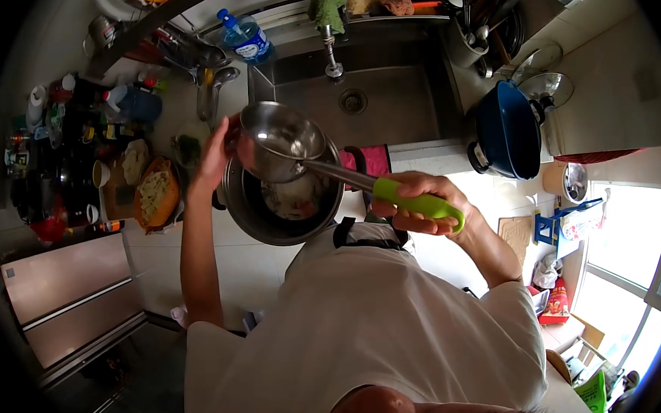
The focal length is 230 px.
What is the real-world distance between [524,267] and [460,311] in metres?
1.784

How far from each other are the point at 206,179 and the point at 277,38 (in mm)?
585

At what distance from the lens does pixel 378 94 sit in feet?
3.315

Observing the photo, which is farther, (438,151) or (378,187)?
(438,151)

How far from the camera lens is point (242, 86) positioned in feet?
2.209

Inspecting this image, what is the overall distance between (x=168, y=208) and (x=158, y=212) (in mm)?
44

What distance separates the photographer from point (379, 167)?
2.116 feet

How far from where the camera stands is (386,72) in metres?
0.863

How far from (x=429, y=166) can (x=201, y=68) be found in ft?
2.657

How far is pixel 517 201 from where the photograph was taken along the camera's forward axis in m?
1.546

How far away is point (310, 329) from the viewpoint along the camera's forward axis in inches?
10.39

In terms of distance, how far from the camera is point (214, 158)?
1.089ft

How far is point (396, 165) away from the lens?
647 mm

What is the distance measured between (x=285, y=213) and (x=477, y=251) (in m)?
0.520

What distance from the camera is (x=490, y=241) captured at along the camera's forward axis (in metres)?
0.282

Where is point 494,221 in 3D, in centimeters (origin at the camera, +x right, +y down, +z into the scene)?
(115.6, 12.6, 135.6)

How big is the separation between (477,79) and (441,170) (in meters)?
0.356

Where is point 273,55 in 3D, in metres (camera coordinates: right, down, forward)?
(-0.189, -0.488, 0.626)

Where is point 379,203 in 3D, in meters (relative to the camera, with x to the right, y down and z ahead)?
(0.061, -0.003, 0.282)
